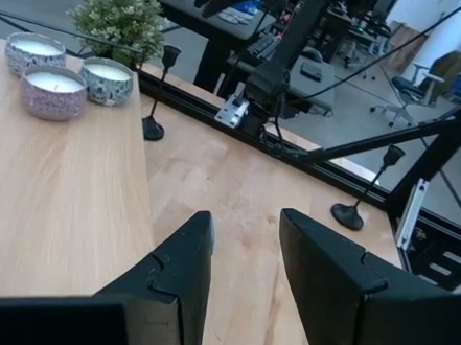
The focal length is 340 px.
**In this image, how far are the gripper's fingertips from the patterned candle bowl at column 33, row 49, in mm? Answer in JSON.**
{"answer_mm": 360}

